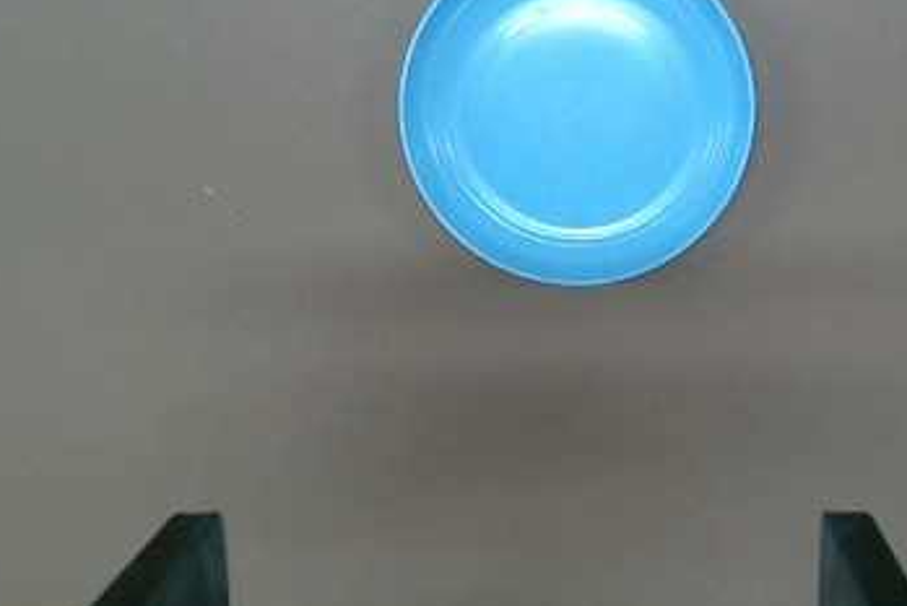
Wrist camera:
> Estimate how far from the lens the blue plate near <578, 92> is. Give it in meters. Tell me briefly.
I'd say 0.577 meters.
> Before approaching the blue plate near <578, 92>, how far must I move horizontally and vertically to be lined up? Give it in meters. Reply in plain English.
0.003 meters right and 0.061 meters up in the end effector's frame.
